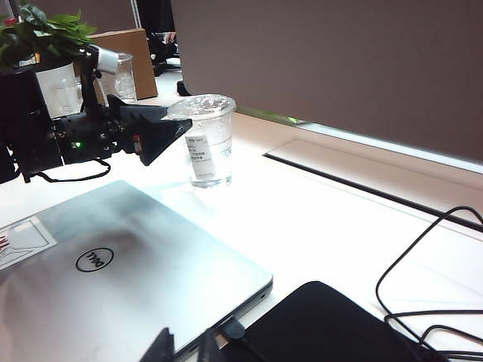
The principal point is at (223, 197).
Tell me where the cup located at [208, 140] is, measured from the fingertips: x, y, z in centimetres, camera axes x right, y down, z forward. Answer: (-1.2, -11.5, 41.7)
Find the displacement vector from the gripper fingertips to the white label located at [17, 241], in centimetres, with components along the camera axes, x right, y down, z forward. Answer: (-24.1, 1.7, 36.3)
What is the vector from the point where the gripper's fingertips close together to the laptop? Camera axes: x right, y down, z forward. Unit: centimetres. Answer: (-13.9, 5.1, 28.3)
